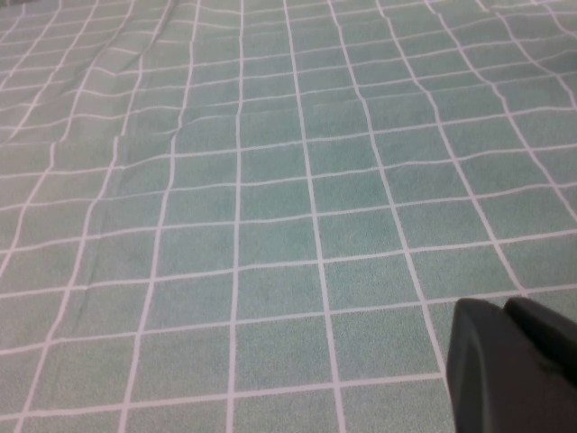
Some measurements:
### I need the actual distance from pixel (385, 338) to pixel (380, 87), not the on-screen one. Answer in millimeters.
~248 mm

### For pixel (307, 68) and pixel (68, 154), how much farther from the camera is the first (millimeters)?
~65 mm

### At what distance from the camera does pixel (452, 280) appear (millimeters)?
~284 mm

